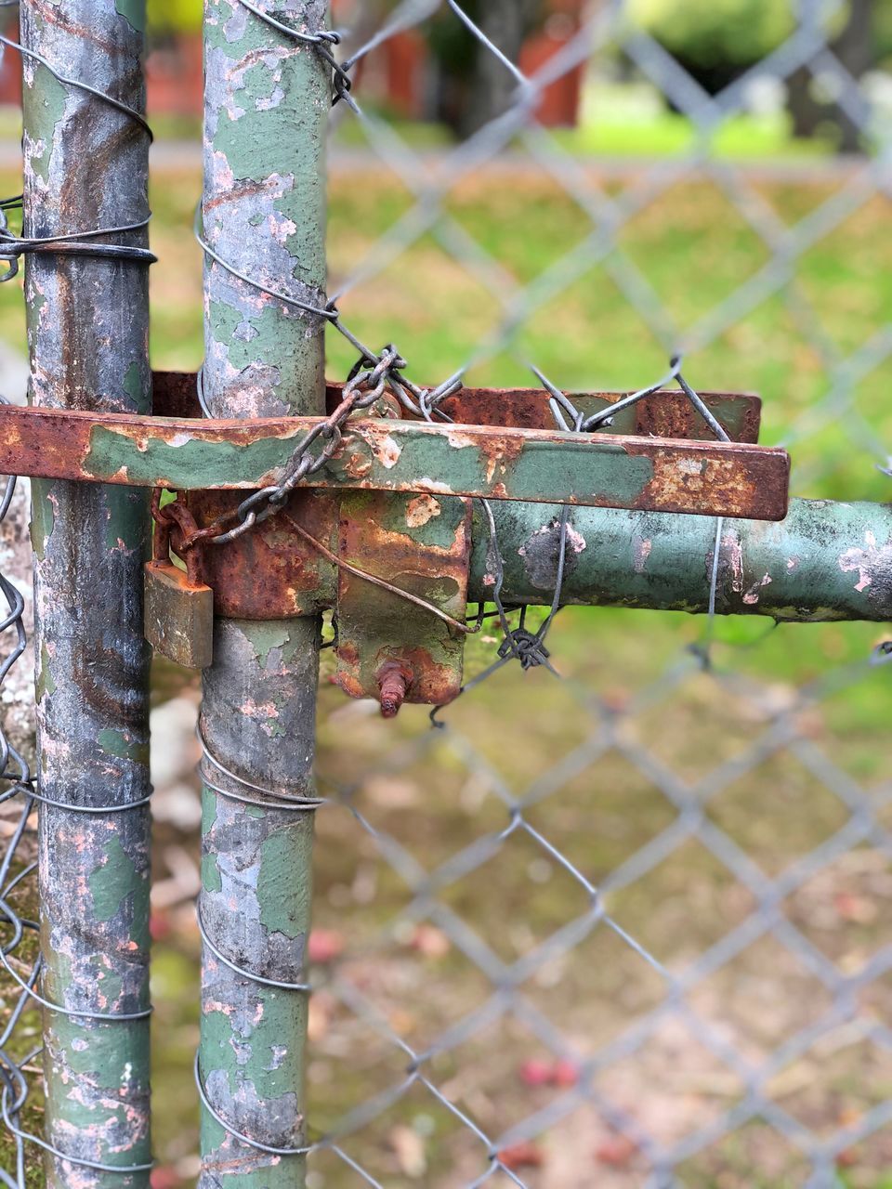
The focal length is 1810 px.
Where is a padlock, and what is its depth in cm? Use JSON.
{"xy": [177, 607], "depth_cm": 66.4}
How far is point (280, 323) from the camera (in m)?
0.66
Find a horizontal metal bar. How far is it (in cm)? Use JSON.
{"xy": [528, 411], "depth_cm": 72.6}
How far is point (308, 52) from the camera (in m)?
0.64
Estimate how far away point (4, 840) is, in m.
0.89
